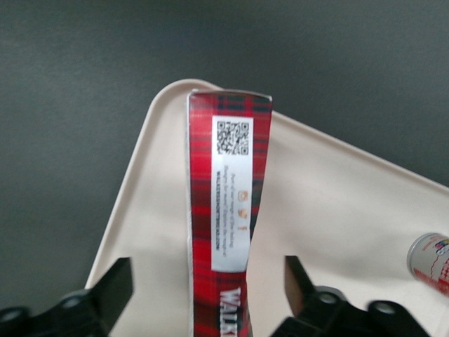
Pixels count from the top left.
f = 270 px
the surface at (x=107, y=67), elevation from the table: 0 cm
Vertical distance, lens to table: 23 cm
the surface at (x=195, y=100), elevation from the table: 9 cm
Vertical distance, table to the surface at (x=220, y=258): 9 cm
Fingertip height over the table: 7 cm
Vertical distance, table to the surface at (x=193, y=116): 9 cm
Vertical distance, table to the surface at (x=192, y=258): 9 cm
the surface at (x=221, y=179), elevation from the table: 10 cm
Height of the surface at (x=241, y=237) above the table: 9 cm
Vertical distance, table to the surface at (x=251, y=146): 10 cm
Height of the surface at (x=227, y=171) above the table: 10 cm
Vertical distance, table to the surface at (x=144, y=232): 0 cm
